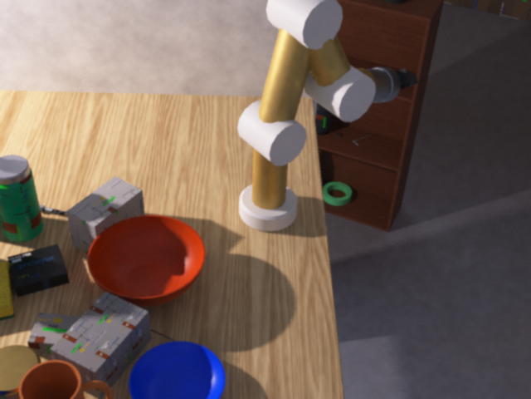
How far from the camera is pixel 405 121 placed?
251.4 centimetres

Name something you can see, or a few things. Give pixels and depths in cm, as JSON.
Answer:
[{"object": "bowl", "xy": [147, 259], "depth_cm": 124.8}]

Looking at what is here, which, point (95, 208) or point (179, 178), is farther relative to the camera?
point (179, 178)

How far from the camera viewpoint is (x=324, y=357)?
111.7cm

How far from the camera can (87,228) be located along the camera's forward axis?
3.974 ft

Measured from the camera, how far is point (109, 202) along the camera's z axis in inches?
48.84

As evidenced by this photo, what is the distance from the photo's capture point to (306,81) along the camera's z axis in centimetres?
120.8

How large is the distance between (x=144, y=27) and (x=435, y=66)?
2.245 meters

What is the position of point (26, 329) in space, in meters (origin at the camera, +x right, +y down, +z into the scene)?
(-0.365, 0.198, 1.136)

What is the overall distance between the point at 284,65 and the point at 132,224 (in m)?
0.366

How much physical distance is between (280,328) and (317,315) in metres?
0.066

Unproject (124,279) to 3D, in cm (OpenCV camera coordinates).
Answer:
(-23.0, 13.0, 121.4)

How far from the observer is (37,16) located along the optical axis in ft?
4.959

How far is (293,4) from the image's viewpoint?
109.6 centimetres

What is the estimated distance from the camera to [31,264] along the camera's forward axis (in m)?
1.205

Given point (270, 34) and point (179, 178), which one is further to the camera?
point (270, 34)

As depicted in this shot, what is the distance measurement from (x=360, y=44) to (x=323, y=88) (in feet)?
4.232

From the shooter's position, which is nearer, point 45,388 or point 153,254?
point 45,388
